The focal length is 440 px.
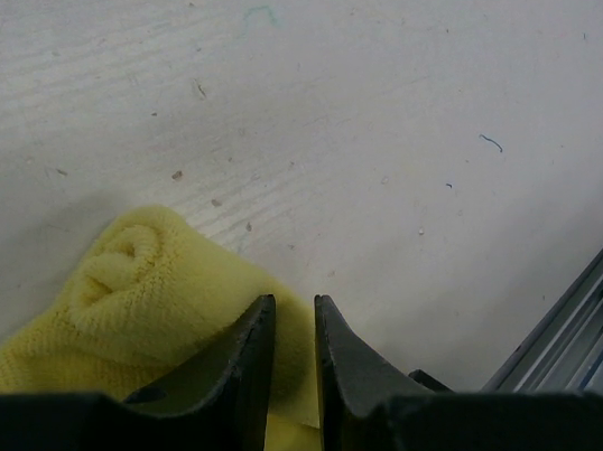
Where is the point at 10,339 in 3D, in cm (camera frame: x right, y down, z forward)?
(-7.7, 3.0, 11.7)

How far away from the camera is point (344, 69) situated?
179 mm

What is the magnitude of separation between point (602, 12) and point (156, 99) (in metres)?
0.34

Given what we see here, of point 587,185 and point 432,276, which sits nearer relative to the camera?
point 432,276

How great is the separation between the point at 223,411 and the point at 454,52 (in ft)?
0.69

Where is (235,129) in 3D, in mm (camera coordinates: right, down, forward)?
(-23, -34, 154)

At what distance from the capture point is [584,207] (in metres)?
0.32

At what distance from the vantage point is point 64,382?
12.0cm

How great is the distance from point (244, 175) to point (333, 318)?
0.07 meters

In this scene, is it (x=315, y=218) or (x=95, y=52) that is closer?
(x=95, y=52)

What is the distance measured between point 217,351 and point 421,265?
0.14m

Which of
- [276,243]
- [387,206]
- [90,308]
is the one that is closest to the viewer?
[90,308]

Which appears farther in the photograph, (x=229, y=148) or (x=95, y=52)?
(x=229, y=148)

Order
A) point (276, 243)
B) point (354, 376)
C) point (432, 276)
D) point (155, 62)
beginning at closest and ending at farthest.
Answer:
point (354, 376) < point (155, 62) < point (276, 243) < point (432, 276)

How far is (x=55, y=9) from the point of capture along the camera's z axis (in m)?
0.12

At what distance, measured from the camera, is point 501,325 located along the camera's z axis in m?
0.26

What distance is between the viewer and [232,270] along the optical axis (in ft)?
0.45

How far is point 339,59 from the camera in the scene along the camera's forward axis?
17.7 centimetres

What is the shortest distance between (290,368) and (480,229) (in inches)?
5.79

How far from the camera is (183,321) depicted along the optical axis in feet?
0.40

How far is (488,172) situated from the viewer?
24.2 cm

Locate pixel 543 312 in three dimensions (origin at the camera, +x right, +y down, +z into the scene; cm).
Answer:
(16.6, 6.0, 29.1)

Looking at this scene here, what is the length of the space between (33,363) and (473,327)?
0.701ft
